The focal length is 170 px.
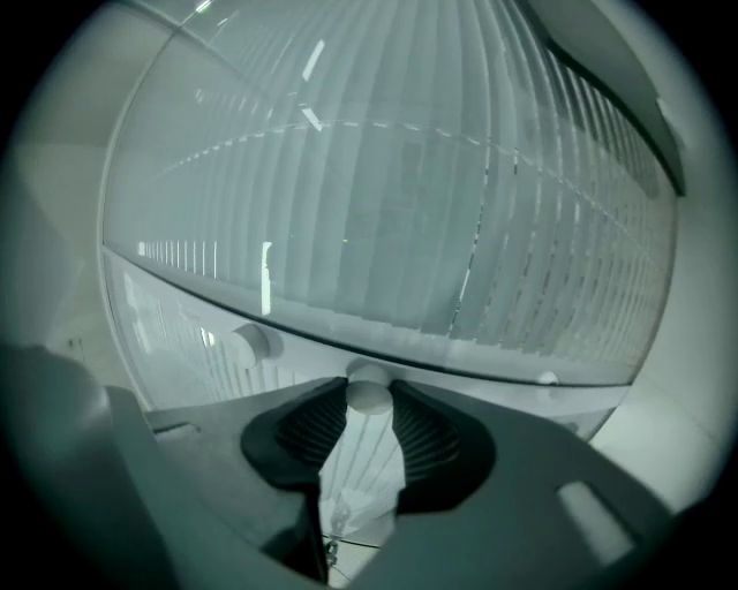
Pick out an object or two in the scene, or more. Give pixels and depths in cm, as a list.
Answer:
- round white knob (369, 395): 10.5 cm

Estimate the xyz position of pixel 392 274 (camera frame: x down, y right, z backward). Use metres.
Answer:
(-0.013, 0.015, -0.118)

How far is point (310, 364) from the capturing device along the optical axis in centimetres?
11.1

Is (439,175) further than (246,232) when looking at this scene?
No

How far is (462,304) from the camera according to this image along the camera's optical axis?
0.367 ft

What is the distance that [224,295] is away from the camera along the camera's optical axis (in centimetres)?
14.7

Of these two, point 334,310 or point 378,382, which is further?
point 334,310

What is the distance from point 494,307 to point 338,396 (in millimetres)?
116

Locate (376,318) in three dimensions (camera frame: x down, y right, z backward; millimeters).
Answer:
(19, 4, -128)

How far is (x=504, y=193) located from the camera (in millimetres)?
89

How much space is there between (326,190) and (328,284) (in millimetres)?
68

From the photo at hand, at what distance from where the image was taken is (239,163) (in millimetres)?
111

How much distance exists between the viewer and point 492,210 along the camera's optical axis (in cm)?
9.3

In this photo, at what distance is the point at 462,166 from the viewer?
9.0 centimetres

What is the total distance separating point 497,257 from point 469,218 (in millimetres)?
32

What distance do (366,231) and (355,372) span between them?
3.61 inches

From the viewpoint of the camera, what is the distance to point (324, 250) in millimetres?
122
